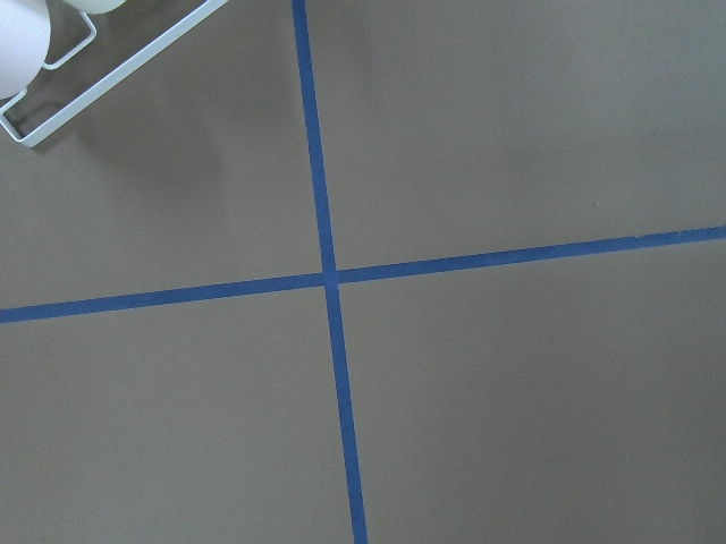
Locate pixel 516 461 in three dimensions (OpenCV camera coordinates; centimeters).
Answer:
(11.3, 13.8, 38.9)

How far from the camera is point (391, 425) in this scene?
386mm

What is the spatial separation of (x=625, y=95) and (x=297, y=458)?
14.47 inches

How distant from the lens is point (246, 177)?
387mm

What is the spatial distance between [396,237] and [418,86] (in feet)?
0.376

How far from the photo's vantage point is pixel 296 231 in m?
0.387

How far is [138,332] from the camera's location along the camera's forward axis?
37.9 cm

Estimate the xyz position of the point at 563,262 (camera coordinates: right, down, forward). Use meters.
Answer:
(0.150, -0.010, 0.396)

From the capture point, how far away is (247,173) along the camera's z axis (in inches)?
15.25

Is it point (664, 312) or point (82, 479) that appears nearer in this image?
point (82, 479)

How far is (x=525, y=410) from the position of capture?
0.391 m

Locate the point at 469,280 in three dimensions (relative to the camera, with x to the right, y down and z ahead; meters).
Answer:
(0.078, 0.004, 0.392)

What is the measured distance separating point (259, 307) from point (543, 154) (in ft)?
0.792

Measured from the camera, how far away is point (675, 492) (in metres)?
0.394

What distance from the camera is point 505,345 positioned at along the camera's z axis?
1.285 ft

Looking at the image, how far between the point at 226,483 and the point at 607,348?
0.974 ft

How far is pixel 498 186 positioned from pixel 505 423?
17.6 centimetres

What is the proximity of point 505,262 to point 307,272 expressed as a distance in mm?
147

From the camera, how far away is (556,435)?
0.391m
